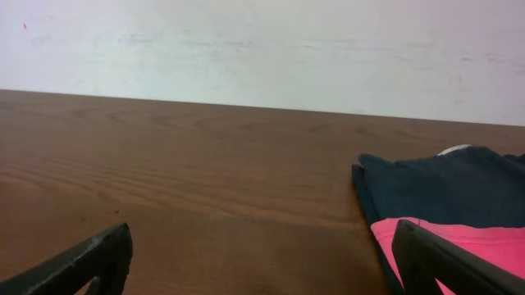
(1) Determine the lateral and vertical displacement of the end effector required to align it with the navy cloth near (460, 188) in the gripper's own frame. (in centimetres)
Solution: 24.0cm to the right, 10.6cm down
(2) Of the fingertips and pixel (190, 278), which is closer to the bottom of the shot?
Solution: Pixel (190, 278)
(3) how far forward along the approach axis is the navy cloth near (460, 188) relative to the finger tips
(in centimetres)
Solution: 19.8cm
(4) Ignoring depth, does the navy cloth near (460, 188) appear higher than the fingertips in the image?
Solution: Yes
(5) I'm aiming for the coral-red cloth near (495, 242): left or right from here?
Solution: Right
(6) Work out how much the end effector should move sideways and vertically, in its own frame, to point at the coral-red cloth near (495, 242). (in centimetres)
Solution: 23.2cm to the right, 12.4cm down
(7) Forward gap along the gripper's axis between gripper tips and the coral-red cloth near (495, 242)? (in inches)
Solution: 5.0in
